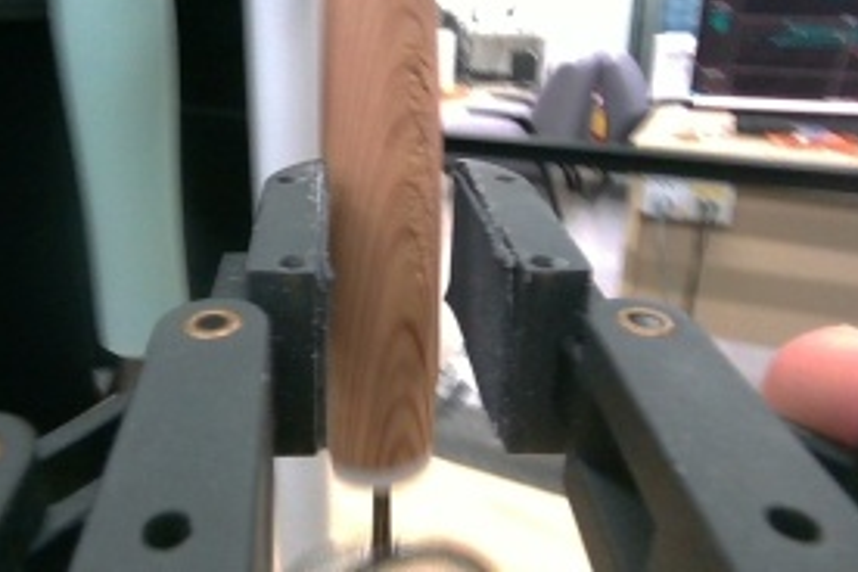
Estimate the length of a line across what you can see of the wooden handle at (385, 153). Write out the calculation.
Physical span ≈ 1.8 cm
Edges: (324, 153), (442, 153)
Span in the image = 442 − 324 = 118 px
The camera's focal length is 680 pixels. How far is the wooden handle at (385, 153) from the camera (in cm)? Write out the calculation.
Distance from the camera = focal length × physical span ÷ span in the image = 680 × 1.8 ÷ 118 = 10.4 cm
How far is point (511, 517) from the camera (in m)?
0.509
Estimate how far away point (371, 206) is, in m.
0.096
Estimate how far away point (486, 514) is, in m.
0.512
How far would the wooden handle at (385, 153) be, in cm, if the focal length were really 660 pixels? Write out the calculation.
Distance from the camera = focal length × physical span ÷ span in the image = 660 × 1.8 ÷ 118 = 10.1 cm
